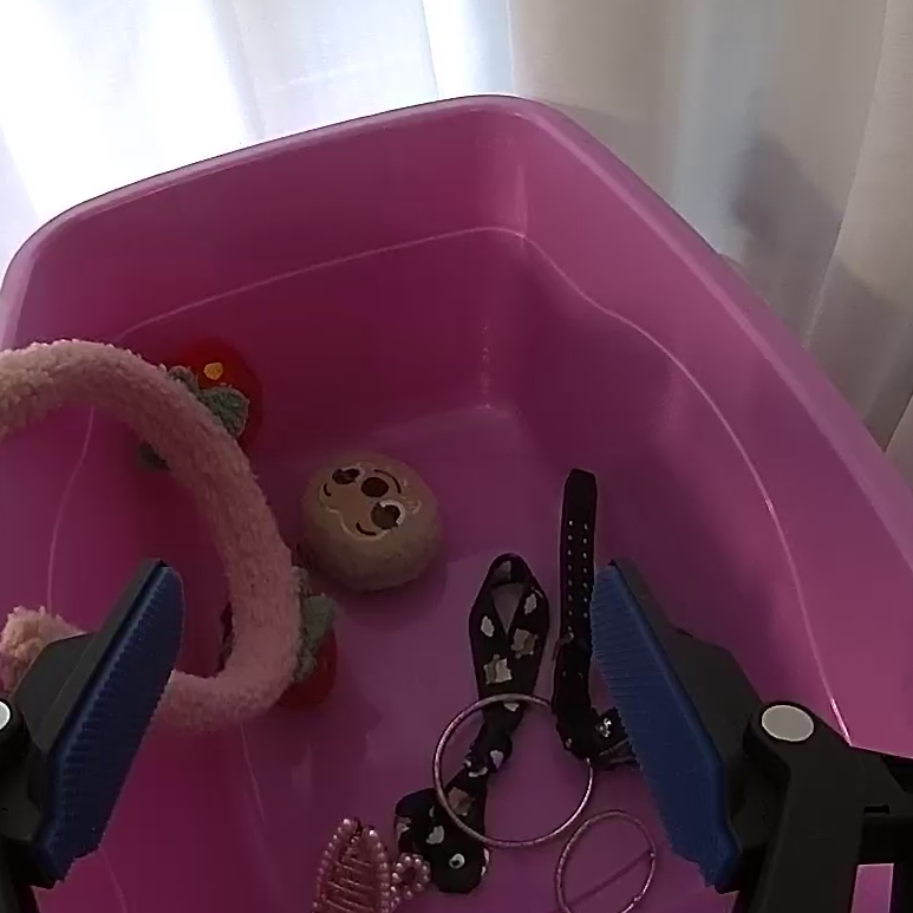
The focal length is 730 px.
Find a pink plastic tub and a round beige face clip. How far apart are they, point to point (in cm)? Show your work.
Pink plastic tub: at (796, 354), depth: about 19.7 cm
Round beige face clip: at (371, 527), depth: about 34.3 cm
Offset across the image: about 15.1 cm
Depth offset = 34.3 - 19.7 = 14.6 cm
Total distance = sqrt(offset across the image^2 + depth offset^2) = sqrt(15.1^2 + 14.6^2) = 21.0 cm
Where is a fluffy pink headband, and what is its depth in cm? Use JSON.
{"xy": [195, 473], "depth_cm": 30.1}
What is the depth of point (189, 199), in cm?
30.5
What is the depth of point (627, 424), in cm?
29.8
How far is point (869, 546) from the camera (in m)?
0.16
